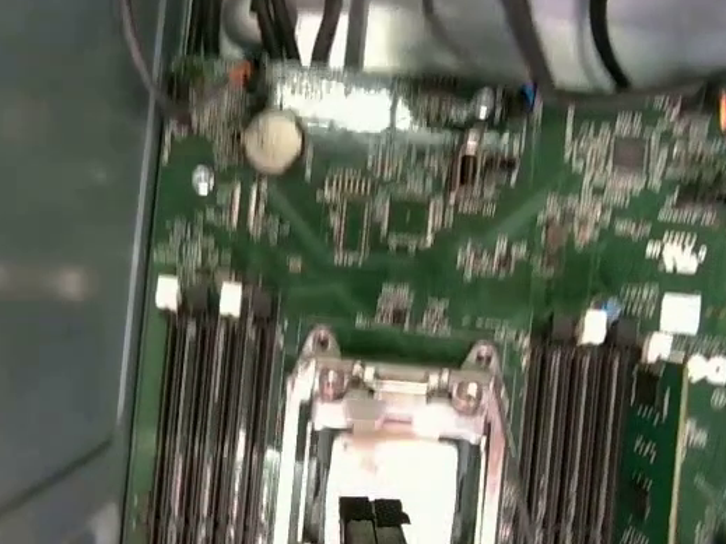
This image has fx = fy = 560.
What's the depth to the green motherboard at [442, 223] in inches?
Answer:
7.6
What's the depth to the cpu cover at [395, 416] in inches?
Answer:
7.2
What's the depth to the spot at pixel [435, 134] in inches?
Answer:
7.7
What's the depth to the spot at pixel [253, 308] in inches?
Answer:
6.9
